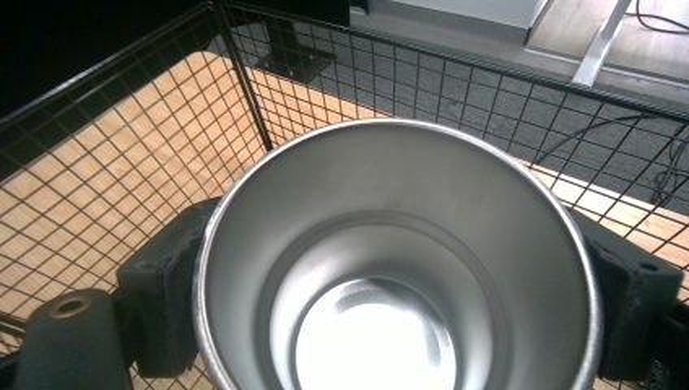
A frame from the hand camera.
Depth difference? pixel x=447, y=18 vs. pixel x=56, y=290.
1.25 m.

how far behind pixel x=657, y=72, depth-wise, is pixel x=468, y=31?
0.29 m.

Pixel x=480, y=23 — depth?
1.48 m.

What's the camera's distance to pixel x=569, y=70?
1.32 m.

What's the distance from my viewpoint to pixel x=368, y=111?
0.38 m.

how far is pixel x=480, y=23 from pixel x=56, y=290 in real life
1.65 m.

